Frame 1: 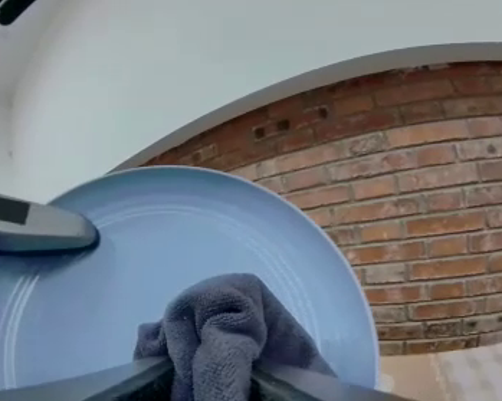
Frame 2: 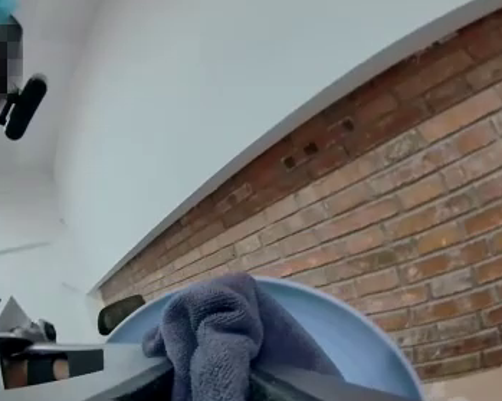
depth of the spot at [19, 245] 1.665 m
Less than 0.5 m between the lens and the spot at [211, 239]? nope
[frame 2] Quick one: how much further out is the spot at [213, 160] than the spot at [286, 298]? 0.528 m
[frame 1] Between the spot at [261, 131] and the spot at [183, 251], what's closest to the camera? the spot at [183, 251]
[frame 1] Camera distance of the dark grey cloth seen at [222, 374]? 0.068 m
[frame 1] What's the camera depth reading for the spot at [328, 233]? 0.626 m
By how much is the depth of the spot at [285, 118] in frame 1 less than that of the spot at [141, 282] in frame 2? 0.637 m
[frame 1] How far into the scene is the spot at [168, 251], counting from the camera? 0.147 m
